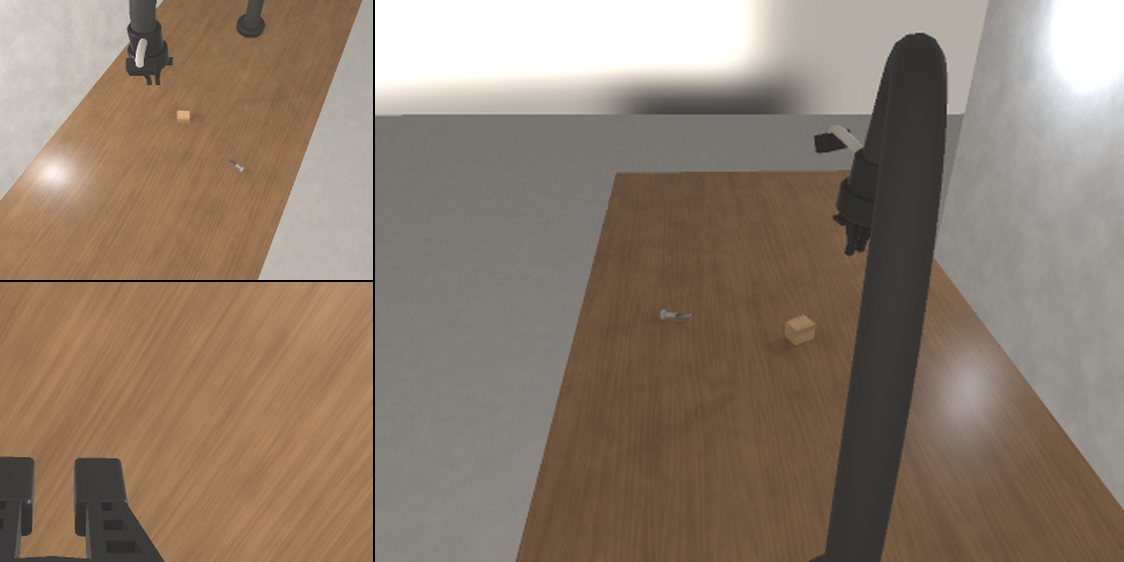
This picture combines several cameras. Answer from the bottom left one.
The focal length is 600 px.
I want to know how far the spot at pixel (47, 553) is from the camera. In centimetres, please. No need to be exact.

Looks like 29 centimetres.

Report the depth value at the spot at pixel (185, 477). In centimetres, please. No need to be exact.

The spot at pixel (185, 477) sits about 29 centimetres away.

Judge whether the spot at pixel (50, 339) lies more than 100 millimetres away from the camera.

Yes

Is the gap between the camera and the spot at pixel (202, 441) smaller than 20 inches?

Yes

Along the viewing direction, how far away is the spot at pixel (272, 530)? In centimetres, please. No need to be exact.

Approximately 31 centimetres.

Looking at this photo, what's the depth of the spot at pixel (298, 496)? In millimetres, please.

I'd estimate 306 millimetres.

